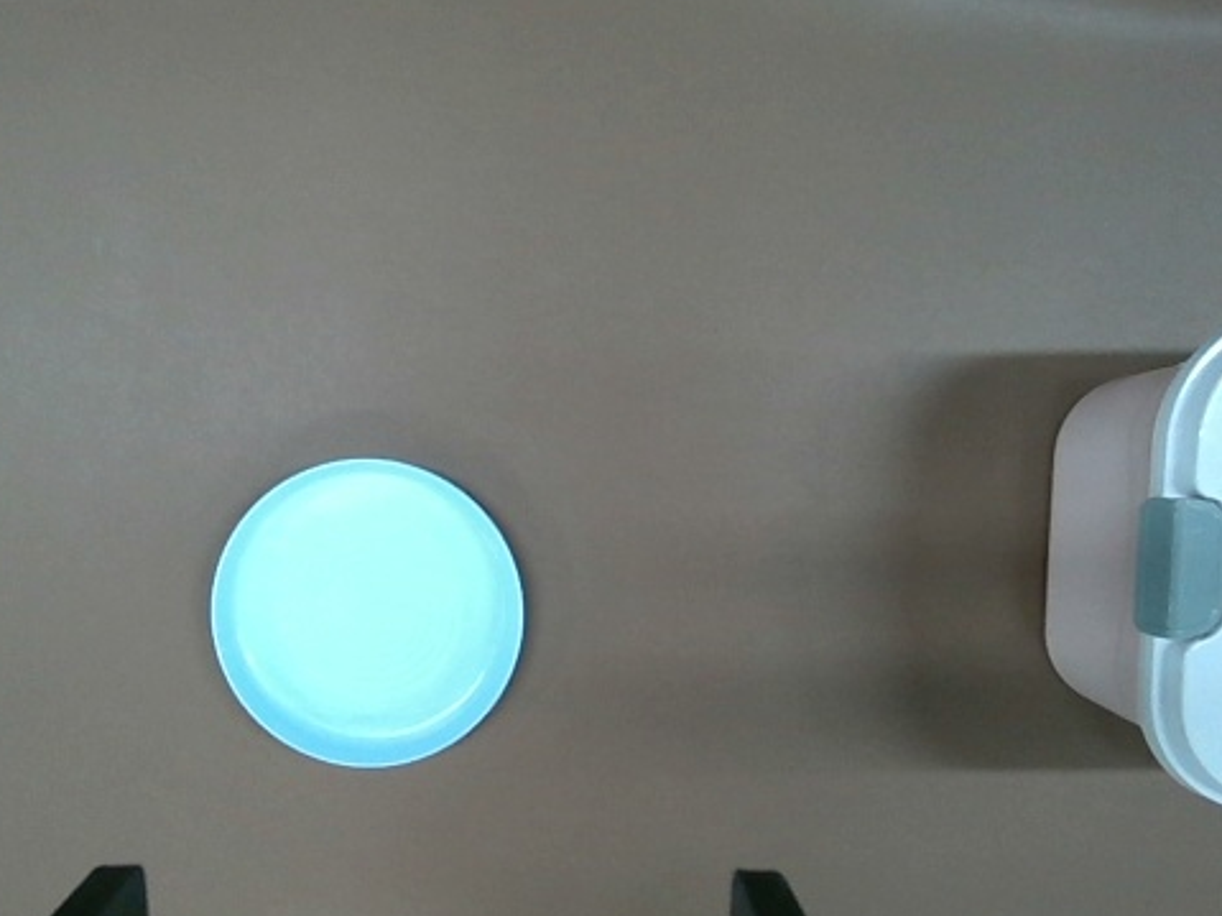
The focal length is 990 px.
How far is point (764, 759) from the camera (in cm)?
61.7
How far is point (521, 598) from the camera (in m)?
0.604
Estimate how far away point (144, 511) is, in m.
0.597
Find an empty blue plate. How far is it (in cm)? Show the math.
Pixel: (371, 611)
Endpoints: (210, 613), (524, 613)
Apparent size = 524 - 210 = 314 px
Actual size ≈ 18.7 cm
Depth = focal length × actual size / apparent size = 990 × 18.7 / 314 = 59.0 cm
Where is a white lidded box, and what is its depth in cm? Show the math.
Pixel: (1207, 593)
Endpoints: (1177, 368), (1177, 776)
Apparent size = 776 - 368 = 408 px
Actual size ≈ 19.5 cm
Depth = focal length × actual size / apparent size = 990 × 19.5 / 408 = 47.3 cm
